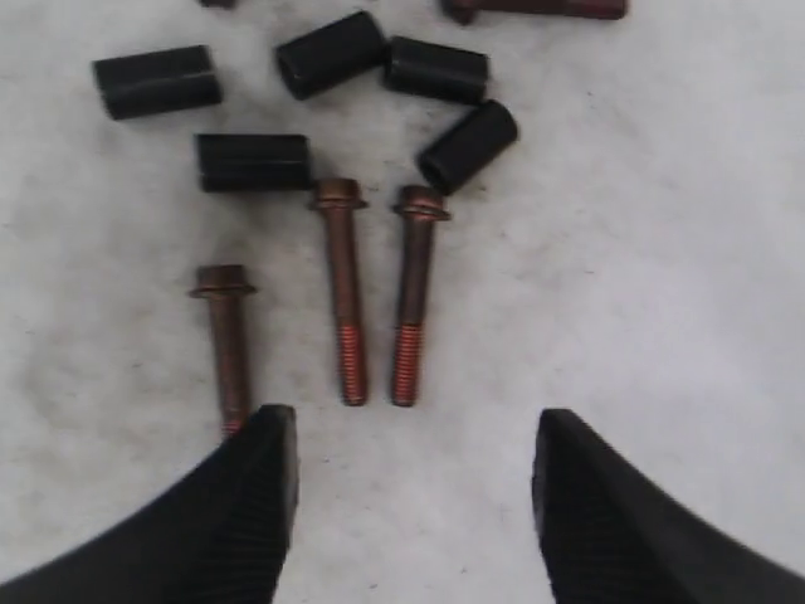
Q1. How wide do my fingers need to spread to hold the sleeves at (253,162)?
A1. 0.7 in

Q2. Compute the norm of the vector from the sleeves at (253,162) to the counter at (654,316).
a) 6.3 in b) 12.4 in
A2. a

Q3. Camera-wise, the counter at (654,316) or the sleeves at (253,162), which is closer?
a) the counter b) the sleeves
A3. b

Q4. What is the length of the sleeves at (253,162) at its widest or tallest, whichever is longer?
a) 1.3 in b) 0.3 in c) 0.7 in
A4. a

